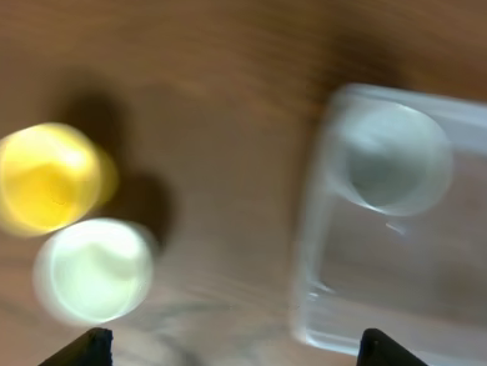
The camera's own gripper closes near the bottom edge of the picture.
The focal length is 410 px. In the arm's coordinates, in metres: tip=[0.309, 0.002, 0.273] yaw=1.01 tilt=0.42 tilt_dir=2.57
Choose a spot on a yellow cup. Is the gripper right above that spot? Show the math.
Yellow cup: at (46, 180)
Going straight down, the gripper lands at: (228, 231)
Error right in the image ~ -0.154 m
Error up in the image ~ 0.045 m
Image right, in the arm's axes = (cos(yaw), sin(yaw)) = (cos(1.01), sin(1.01)) = (0.532, 0.847)
Image up, in the arm's axes = (-sin(yaw), cos(yaw)) = (-0.847, 0.532)
Move = error right * image right + error up * image up = -0.154 * (0.532, 0.847) + 0.045 * (-0.847, 0.532) = (-0.120, -0.106) m
Goal = tip + move = (0.309, 0.002) + (-0.120, -0.106) = (0.189, -0.104) m
Distance to move = sqrt((-0.120)**2 + (-0.106)**2) = 0.160 m
Lined up (within 0.02 m)? 0.160 >= 0.02, so no
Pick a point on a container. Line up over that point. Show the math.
Container: at (471, 264)
Going straight down, the gripper lands at: (228, 231)
Error right in the image ~ 0.229 m
Error up in the image ~ -0.028 m
Image right, in the arm's axes = (cos(yaw), sin(yaw)) = (cos(1.01), sin(1.01)) = (0.532, 0.847)
Image up, in the arm's axes = (-sin(yaw), cos(yaw)) = (-0.847, 0.532)
Move = error right * image right + error up * image up = 0.229 * (0.532, 0.847) + (-0.028) * (-0.847, 0.532) = (0.146, 0.179) m
Goal = tip + move = (0.309, 0.002) + (0.146, 0.179) = (0.455, 0.181) m
Distance to move = sqrt(0.146**2 + 0.179**2) = 0.231 m
Lined up to begin with (within 0.02 m)? 0.231 >= 0.02, so no
